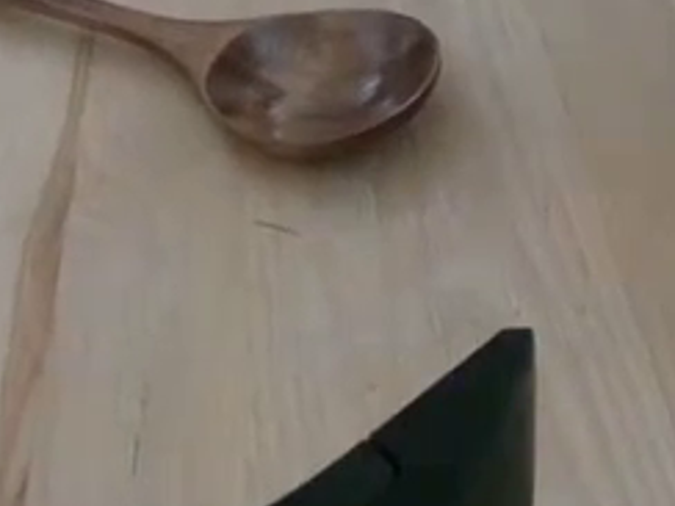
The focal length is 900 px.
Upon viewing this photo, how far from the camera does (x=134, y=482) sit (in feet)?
0.683

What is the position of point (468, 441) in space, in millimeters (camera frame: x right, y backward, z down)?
(11, -75, 16)

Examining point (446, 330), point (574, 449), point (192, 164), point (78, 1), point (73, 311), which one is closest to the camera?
point (574, 449)

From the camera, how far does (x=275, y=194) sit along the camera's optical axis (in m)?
0.253

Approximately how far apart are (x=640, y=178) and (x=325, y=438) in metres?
0.108

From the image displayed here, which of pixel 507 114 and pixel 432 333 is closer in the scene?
pixel 432 333

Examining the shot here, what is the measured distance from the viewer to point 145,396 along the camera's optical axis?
0.221m

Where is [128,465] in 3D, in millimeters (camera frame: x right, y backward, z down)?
(-43, -211, 45)

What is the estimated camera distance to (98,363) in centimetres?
22.9

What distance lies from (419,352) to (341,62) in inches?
3.51

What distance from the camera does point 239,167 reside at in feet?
0.856

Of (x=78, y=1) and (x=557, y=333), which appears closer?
(x=557, y=333)

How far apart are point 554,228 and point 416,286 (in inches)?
1.54

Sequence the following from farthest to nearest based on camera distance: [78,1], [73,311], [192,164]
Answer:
[78,1]
[192,164]
[73,311]

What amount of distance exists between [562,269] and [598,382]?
0.109 ft

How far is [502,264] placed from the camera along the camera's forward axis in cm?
22.5

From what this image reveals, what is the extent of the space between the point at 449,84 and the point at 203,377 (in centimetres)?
11.2

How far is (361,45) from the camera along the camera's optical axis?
25.7 centimetres

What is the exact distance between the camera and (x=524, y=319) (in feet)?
0.703

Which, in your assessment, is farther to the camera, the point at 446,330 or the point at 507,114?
the point at 507,114

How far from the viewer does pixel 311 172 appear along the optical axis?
0.256m

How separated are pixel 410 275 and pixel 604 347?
52mm

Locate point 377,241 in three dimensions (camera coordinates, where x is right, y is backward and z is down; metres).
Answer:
(0.011, -0.237, -0.003)
